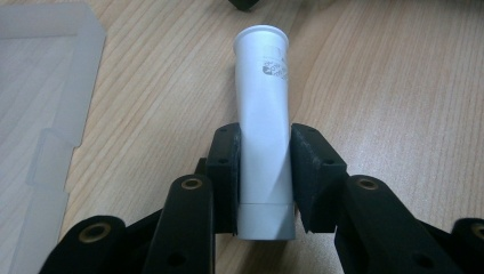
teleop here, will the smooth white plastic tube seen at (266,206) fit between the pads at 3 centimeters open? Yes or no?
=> Yes
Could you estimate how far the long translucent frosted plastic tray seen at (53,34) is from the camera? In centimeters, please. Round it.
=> 14 centimeters
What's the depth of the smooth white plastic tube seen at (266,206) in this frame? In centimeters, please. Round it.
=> 8 centimeters
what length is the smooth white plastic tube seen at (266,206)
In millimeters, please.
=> 76 millimeters
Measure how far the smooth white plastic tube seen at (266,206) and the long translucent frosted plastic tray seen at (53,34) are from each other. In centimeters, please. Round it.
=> 16 centimeters
